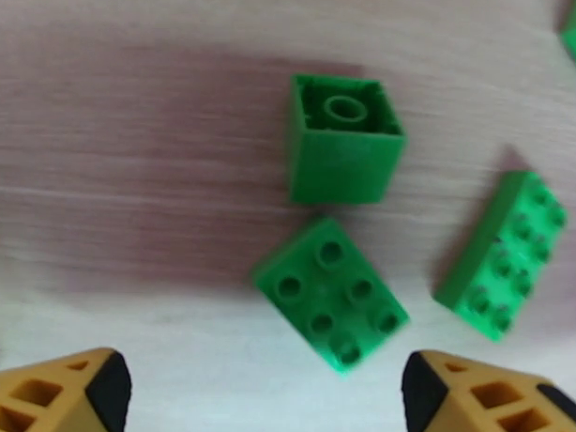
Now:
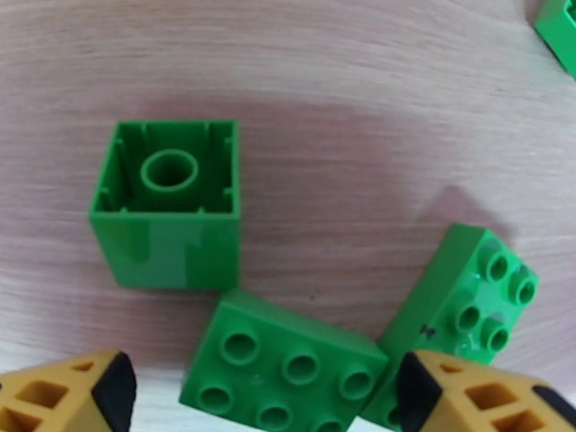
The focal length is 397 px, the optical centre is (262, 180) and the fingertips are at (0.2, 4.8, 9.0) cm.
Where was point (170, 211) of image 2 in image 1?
[361, 131]
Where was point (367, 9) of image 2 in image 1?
[452, 11]
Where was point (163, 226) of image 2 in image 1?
[354, 137]
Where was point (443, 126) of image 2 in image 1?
[502, 100]
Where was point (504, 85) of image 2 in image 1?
[541, 76]
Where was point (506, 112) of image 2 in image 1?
[542, 95]
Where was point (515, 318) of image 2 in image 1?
[554, 241]
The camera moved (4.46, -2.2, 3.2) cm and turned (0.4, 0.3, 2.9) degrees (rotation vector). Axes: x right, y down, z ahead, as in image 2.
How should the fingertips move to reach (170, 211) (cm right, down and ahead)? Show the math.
Match in image 1: (361, 131)
Lens distortion: small
With the camera's turn undone = (361, 131) rotated by (-0.4, -0.3, -2.9) degrees = (356, 129)
Disparity in x = 356 - 170 = 186 px
Pixels from centre = 356 - 262 = 94 px
Depth = (focal length · move right - pixels from centre · move ahead) / disparity = (397 · 4.46 - 94 · 3.2) / 186 = (1770.62 - 300.8) / 186 = 1469.82 / 186 = 7.9 cm
Right of the camera = (x - centre x) · depth / focal length = (170 - 262) · 7.9 / 397 = -1.8 cm
Down from the camera = (y - centre y) · depth / focal length = (211 - 180) · 7.9 / 397 = 0.6 cm
Offset = (right, down, depth) - fingertips = (-1.8, 0.6, 7.9) - (0.2, 4.8, 9.0) = (-2.0, -4.2, -1.1) cm
Would closing now pinch that exact spot? no
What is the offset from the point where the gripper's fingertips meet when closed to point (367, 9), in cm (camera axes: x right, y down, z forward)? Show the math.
Match in image 1: (452, 11)
Lens distortion: too large to triangulate
Depth by eye ≈ 11.0 cm
Right of the camera ≈ 3.2 cm
Down from the camera ≈ -5.2 cm
Offset = (right, down, depth) - fingertips = (3.2, -5.2, 11.0) - (0.2, 4.8, 9.0) = (3.0, -10.0, 2.0) cm
Would closing now pinch that exact spot? no
